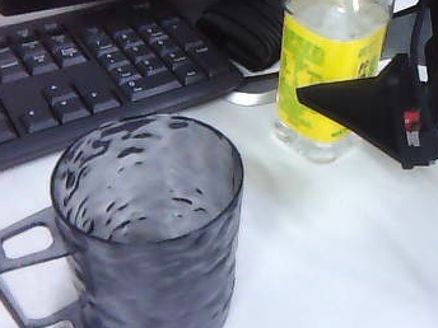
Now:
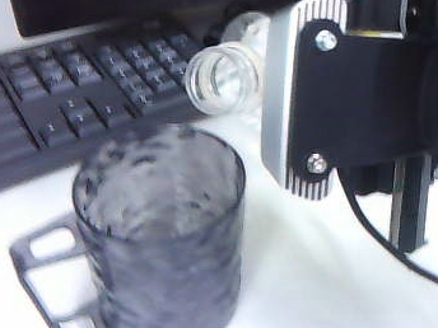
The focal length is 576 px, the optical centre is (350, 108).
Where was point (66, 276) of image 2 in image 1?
[43, 279]
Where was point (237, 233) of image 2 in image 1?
[233, 233]
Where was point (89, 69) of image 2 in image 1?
[74, 51]
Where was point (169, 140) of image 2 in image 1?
[159, 129]
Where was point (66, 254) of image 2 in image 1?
[43, 255]
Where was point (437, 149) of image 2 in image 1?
moved
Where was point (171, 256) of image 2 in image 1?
[160, 259]
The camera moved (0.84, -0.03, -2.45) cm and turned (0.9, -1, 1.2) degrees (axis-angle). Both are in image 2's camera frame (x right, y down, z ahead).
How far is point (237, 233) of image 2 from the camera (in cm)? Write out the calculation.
Match in image 1: (233, 233)
Lens distortion: small
Without the rotation = (233, 233) rotated by (-0.9, 1, -1.2) degrees = (246, 244)
Disparity in y = 244 − 233 = 11 px
Pixels from centre = 244 − 108 = 136 px
Depth = (focal length × move down − pixels from centre × move ahead) / disparity = (576 × (-0.03) − 136 × (-2.45)) / 11 = (-17.28 − (-333.2)) / 11 = 315.92 / 11 = 28.7 cm
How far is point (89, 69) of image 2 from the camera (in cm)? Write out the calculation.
Match in image 1: (74, 51)
Lens distortion: small
Without the rotation = (74, 51) rotated by (-0.9, 1, -1.2) degrees = (86, 66)
Disparity in x = 86 − 89 = -3 px, too small to triangulate
Estimated depth ≈ 44.0 cm
